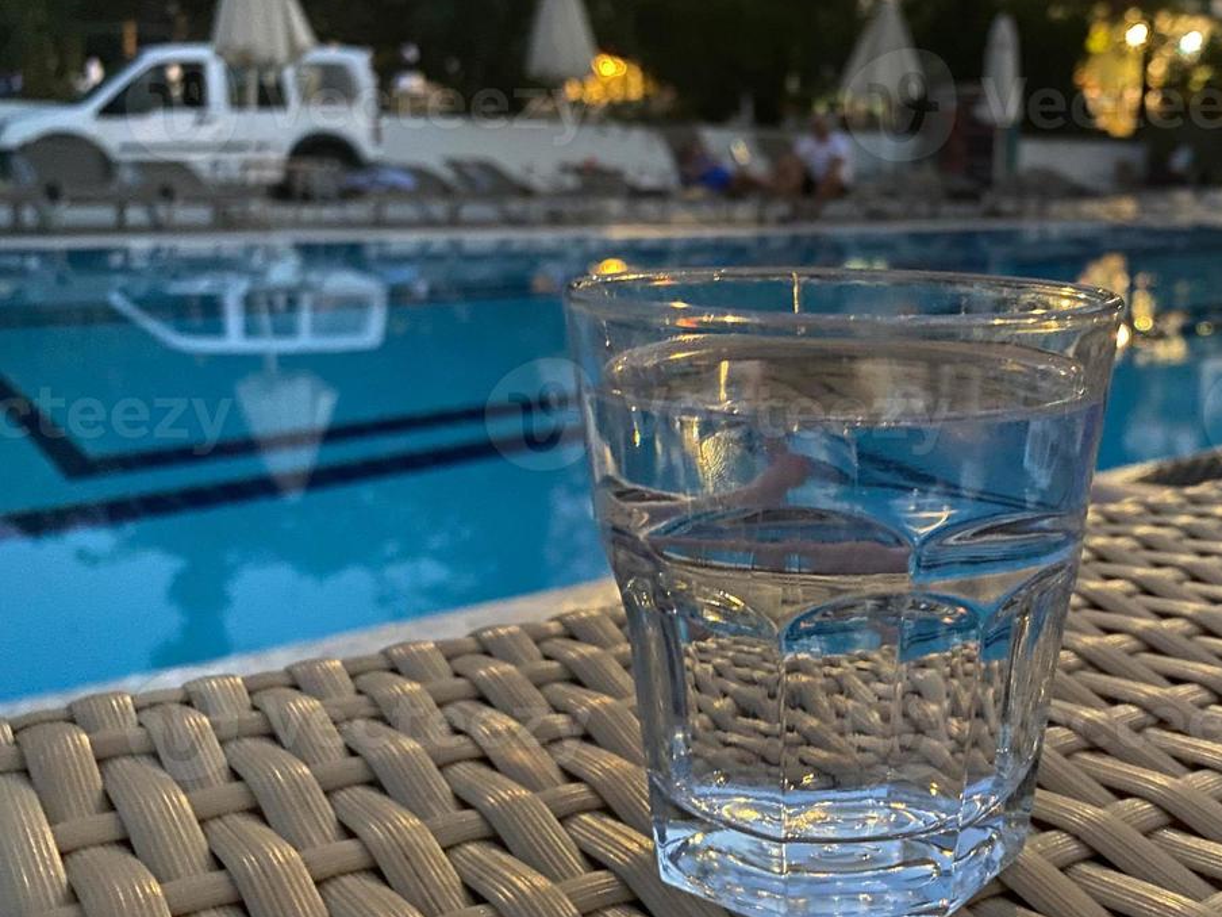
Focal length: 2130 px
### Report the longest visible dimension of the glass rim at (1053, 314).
0.083 m

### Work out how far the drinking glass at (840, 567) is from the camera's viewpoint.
0.311 m

